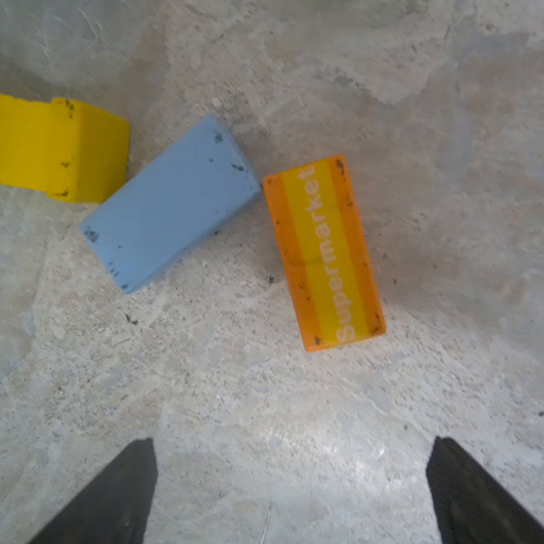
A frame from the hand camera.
If someone pokes the left side of the orange block at (324, 252) from the camera's perspective, does it slide farther or closer with respect to the yellow arch?
1: closer
2: farther
2: farther
If the blue block at (169, 203) were dragged vertically to the bottom of the photo, would the bottom-left quarter contain it?
1: no
2: yes
2: yes
For the yellow arch to be deleted by the crop, which half of the frame should be trimmed off, right or left?
1: right
2: left
2: left
If your gaze crosses the photo side to side and lands on the blue block at (169, 203) earlier than the orange block at (324, 252), which edge is it heading toward, left or right?
1: right
2: left
1: right
If the picture were flipped upside down, would the yellow arch be above the orange block at (324, 252)?
1: yes
2: no
2: no
